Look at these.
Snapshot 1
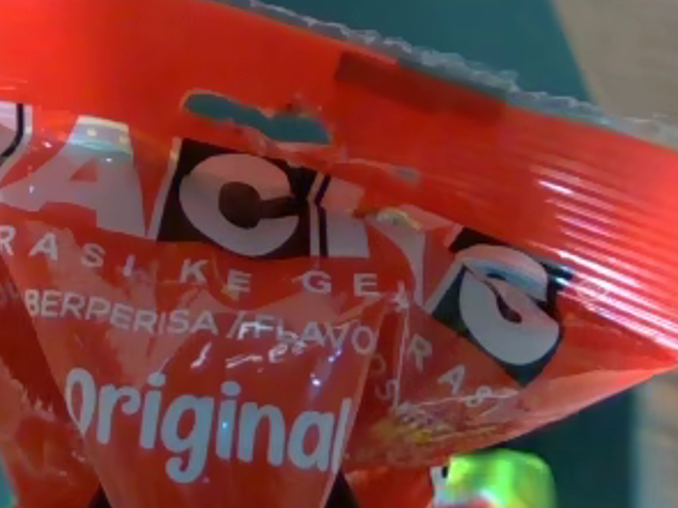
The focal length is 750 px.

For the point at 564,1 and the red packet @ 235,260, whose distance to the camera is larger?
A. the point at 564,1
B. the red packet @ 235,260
A

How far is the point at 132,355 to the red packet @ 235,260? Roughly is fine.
16 mm

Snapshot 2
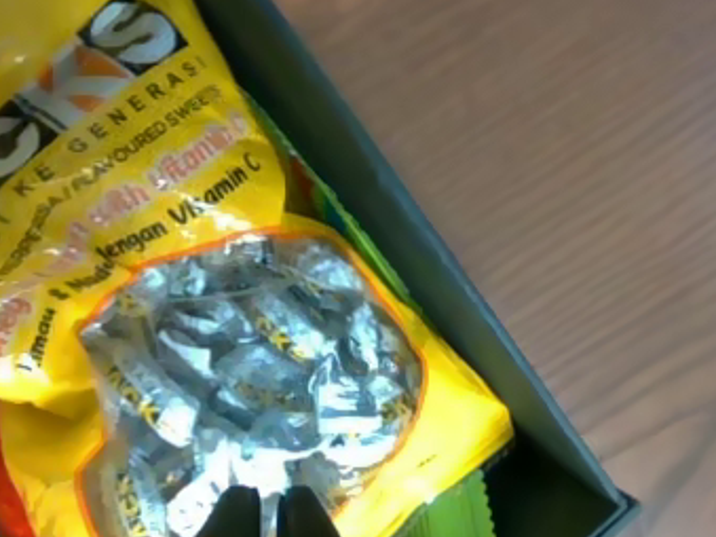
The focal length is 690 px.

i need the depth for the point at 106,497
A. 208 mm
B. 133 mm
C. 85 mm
B

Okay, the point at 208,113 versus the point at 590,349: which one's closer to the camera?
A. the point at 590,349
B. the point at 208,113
B

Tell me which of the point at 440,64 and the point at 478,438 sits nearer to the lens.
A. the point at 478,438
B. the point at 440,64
A

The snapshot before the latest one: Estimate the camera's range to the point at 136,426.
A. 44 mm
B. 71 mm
B

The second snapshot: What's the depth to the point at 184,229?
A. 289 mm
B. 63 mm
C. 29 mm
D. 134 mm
D

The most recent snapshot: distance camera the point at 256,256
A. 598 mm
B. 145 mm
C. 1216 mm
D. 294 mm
B

